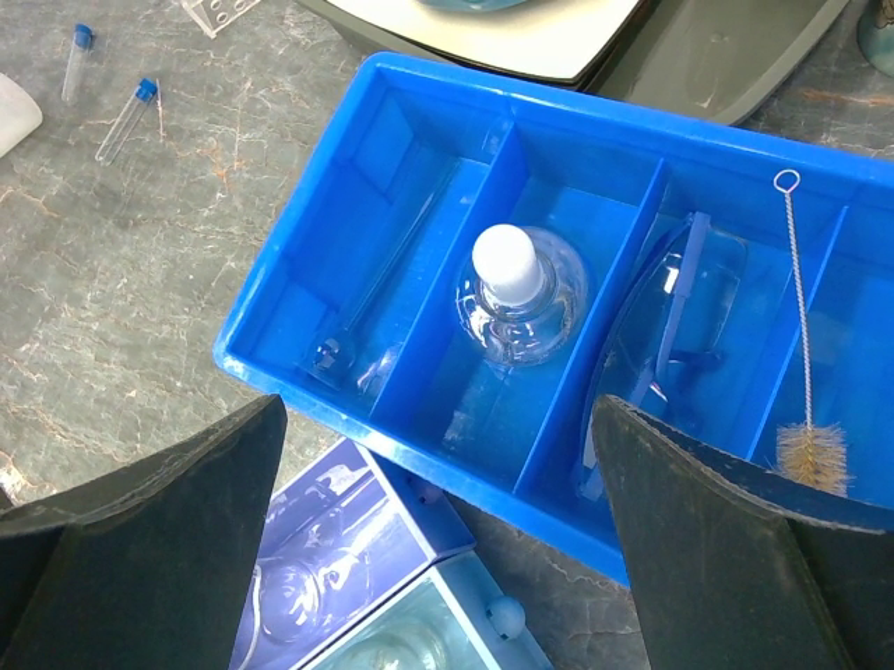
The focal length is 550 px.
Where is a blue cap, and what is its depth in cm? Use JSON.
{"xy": [147, 90], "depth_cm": 47.5}
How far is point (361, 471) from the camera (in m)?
0.32
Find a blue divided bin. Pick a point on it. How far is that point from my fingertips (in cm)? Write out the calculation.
Where the fingertips would meet: pixel (437, 412), depth ≈ 14.9 cm
Blue divided bin: pixel (436, 152), depth ≈ 37.0 cm
Forward = object depth − fingertip depth = 37.0 − 14.9 = 22.1 cm
Right of the fingertips ≈ -0.3 cm
Down from the fingertips ≈ -14.5 cm
Straight-line distance = √(forward² + right² + down²) = √(22.1² + (-0.3)² + (-14.5)²) = 26.4 cm
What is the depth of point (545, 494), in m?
0.28
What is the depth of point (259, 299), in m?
0.29
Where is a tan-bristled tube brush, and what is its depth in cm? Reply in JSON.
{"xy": [812, 452], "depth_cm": 23.3}
